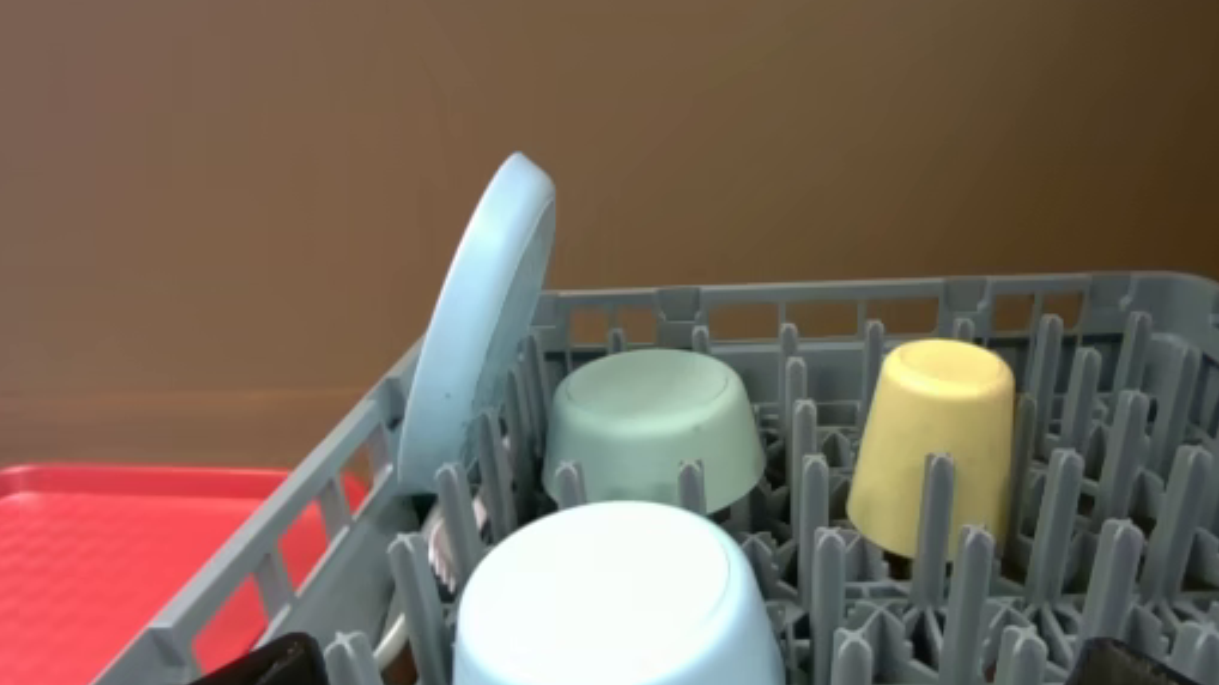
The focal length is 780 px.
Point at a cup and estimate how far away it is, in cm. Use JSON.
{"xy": [937, 441], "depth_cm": 33.6}
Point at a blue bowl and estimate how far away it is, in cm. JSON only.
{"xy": [616, 657], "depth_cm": 22.9}
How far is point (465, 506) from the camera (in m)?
0.34
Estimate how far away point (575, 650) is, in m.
0.23
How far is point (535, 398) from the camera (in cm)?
45.9
